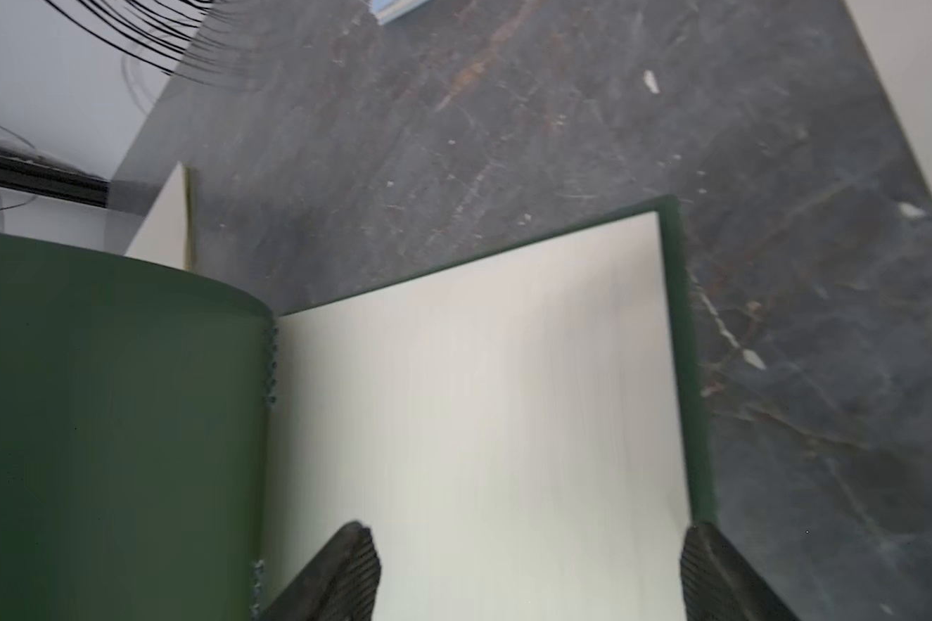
Prompt: Suppose a robot drags the dark green notebook at [88, 458] a little to the right. Relative to the image, is that toward the centre or away from the centre?
(A) away from the centre (B) toward the centre
Response: (B)

Prompt: To grab the dark green notebook at [88, 458] from the side while staying clear of the cream top page at [473, 423], approach from its right or left side, camera's view?
(A) right (B) left
Response: (B)

